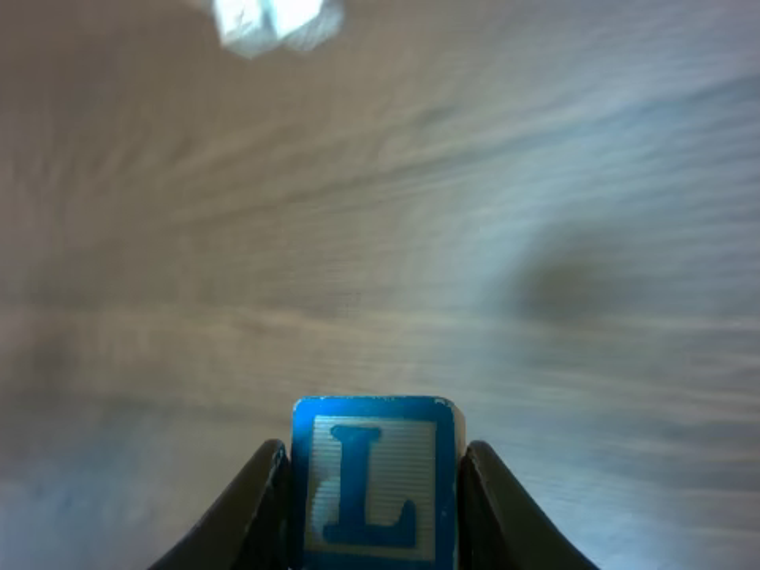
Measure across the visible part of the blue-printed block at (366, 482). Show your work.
True size ≈ 2.7 cm
Edges: (295, 482), (455, 482)
Size in the image = 455 - 295 = 160 px
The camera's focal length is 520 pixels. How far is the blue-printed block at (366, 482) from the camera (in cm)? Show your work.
Depth = focal length * true size / size in the image = 520 * 2.7 / 160 = 8.8 cm
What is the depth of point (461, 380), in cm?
30.7
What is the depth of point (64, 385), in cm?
43.0
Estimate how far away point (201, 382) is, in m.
0.377
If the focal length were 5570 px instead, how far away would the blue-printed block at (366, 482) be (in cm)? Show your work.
Depth = focal length * true size / size in the image = 5570 * 2.7 / 160 = 94.0 cm
